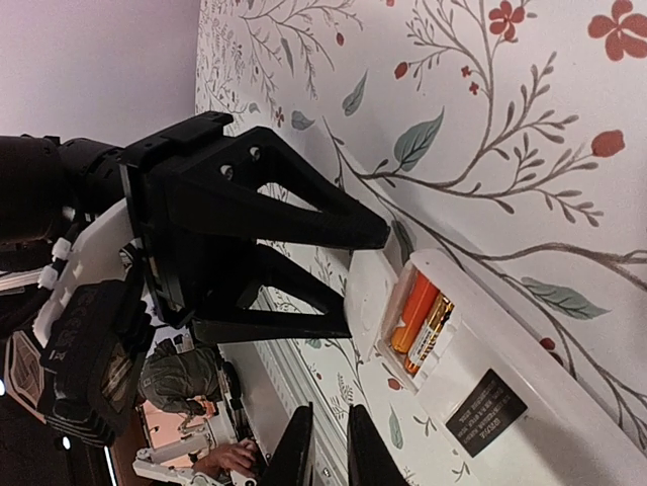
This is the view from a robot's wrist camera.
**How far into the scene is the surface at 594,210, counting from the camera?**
about 70 millimetres

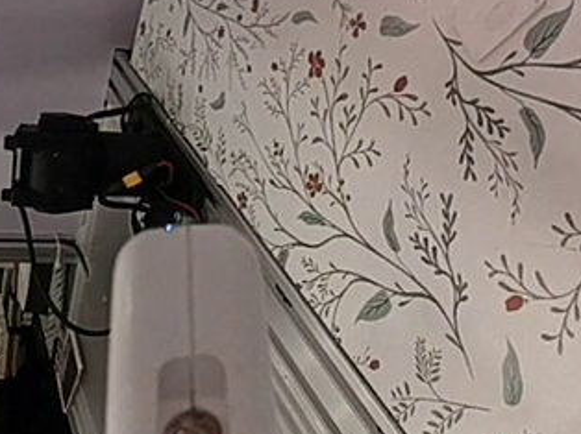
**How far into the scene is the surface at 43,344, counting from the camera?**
about 1157 millimetres

